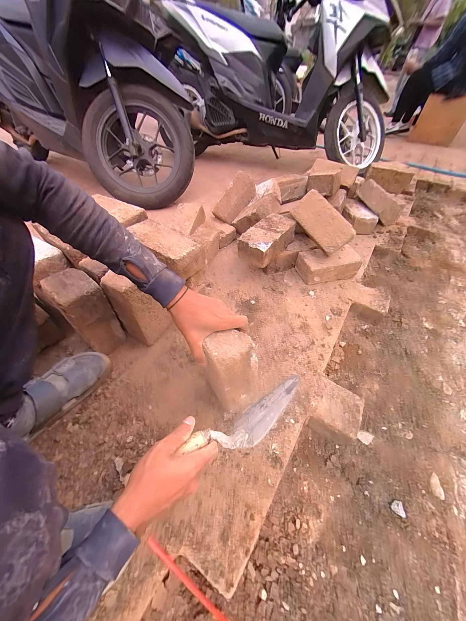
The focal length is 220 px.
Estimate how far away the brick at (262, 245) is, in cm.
75.0
